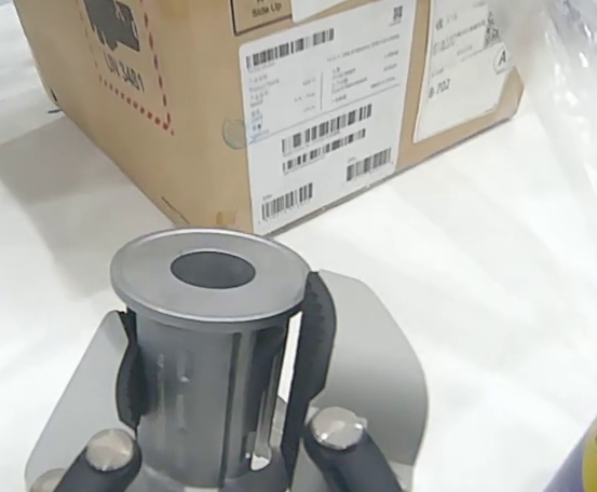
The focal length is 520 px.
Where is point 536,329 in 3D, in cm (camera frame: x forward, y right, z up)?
(23.0, 10.1, -3.8)

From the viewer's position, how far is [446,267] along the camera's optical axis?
0.261m

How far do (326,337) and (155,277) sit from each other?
0.039 meters

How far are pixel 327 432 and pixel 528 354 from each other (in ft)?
0.545

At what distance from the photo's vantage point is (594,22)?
0.637 feet

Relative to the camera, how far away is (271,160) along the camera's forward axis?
0.834 feet

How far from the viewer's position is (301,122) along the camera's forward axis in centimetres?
25.3

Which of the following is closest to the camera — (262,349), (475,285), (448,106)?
(262,349)

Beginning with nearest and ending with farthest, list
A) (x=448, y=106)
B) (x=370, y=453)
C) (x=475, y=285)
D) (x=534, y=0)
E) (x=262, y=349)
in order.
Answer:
(x=370, y=453) < (x=262, y=349) < (x=534, y=0) < (x=475, y=285) < (x=448, y=106)

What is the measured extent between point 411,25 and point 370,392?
216 millimetres

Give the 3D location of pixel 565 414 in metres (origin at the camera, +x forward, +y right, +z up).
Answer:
(0.199, 0.099, -0.065)

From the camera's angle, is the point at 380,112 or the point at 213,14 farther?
the point at 380,112

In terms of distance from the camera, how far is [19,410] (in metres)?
0.205

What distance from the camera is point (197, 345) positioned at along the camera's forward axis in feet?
0.342

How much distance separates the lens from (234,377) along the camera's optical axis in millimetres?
109

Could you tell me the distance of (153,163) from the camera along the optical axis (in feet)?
0.934

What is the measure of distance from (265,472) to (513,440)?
0.111 metres

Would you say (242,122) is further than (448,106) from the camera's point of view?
No

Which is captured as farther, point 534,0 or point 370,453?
point 534,0

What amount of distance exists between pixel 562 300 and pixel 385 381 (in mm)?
179

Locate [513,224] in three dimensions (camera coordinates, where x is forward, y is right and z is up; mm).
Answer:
(284, 110, 8)

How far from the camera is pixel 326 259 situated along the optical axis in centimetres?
26.9

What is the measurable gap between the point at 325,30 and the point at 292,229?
0.337 ft
